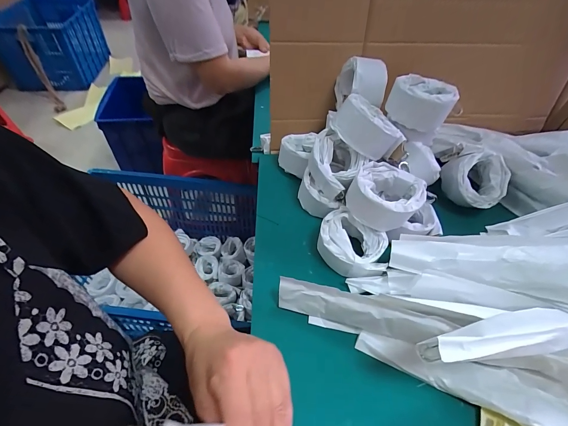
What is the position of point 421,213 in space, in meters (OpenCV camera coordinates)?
(0.225, 0.000, 0.486)

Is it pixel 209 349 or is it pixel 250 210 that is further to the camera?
pixel 250 210

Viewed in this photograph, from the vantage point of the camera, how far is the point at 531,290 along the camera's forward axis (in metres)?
0.334

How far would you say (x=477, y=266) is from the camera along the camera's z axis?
350 millimetres

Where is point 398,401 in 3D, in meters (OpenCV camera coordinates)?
(0.128, 0.211, 0.333)

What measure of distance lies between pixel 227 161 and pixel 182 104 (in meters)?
0.281

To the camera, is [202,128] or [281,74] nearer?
[281,74]

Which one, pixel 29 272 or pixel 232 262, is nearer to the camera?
pixel 29 272

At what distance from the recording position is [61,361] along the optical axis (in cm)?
20.0

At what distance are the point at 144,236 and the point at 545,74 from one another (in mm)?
764

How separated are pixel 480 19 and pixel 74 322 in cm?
79.5

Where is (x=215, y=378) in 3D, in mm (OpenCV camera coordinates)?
(-50, 120, 216)

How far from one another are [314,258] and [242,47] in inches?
36.74

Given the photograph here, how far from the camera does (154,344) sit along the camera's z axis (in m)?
0.427

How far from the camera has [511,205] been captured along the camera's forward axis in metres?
0.518

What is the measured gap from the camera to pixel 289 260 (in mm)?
452

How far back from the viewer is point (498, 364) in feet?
1.096

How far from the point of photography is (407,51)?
53.1 cm

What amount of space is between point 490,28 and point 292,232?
583 millimetres

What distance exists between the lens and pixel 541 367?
12.35 inches

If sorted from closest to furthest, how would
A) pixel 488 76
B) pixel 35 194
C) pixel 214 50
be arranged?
pixel 35 194 < pixel 488 76 < pixel 214 50

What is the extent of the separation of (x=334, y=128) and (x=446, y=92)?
187mm

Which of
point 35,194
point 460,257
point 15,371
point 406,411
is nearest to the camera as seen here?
point 15,371
